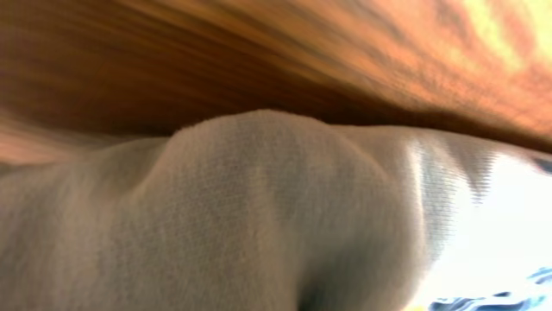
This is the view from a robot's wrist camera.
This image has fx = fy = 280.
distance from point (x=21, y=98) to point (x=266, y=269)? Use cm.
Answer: Roughly 7.6 centimetres.
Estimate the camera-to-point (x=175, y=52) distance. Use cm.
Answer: The camera is 6.4 centimetres from point (x=175, y=52).
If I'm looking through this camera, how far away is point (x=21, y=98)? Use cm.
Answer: That's 7.2 centimetres.
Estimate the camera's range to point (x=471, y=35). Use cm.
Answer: 6.2 centimetres or so.
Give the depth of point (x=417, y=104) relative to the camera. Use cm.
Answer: Close to 7.7 centimetres.
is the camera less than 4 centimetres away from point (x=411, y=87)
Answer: no
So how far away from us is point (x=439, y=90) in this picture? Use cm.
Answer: Approximately 7.4 centimetres.
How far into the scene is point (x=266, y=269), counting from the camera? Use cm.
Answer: The depth is 6.1 centimetres.
